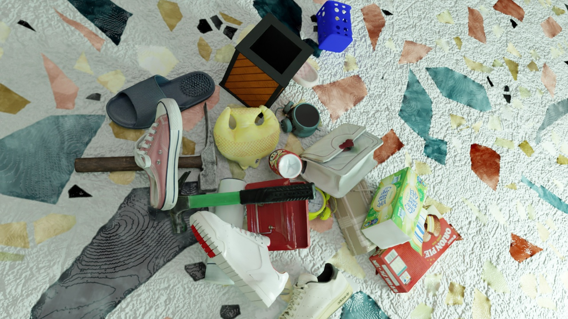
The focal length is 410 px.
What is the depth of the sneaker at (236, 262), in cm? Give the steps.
Edges: (195, 212), (275, 299)
True span across the view ≈ 24.1 cm
Span in the image = √((275 − 195)² + (299 − 212)²) = 118 px
Distance from the camera = focal length × true span / span in the image = 410 × 24.1 / 118 = 83.7 cm
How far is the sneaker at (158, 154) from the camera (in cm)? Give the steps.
Edges: (163, 98), (154, 208)
True span across the view ≈ 23.0 cm
Span in the image = √((163 − 154)² + (208 − 98)²) = 110 px
Distance from the camera = focal length × true span / span in the image = 410 × 23.0 / 110 = 85.7 cm
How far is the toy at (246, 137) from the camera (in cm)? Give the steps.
Edges: (213, 133), (279, 133)
True span across the view ≈ 16.0 cm
Span in the image = 279 − 213 = 66 px
Distance from the camera = focal length × true span / span in the image = 410 × 16.0 / 66 = 99.4 cm
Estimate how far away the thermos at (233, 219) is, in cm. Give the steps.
Edges: (234, 178), (219, 284)
True span across the view ≈ 23.8 cm
Span in the image = √((234 − 219)² + (284 − 178)²) = 107 px
Distance from the camera = focal length × true span / span in the image = 410 × 23.8 / 107 = 91.2 cm
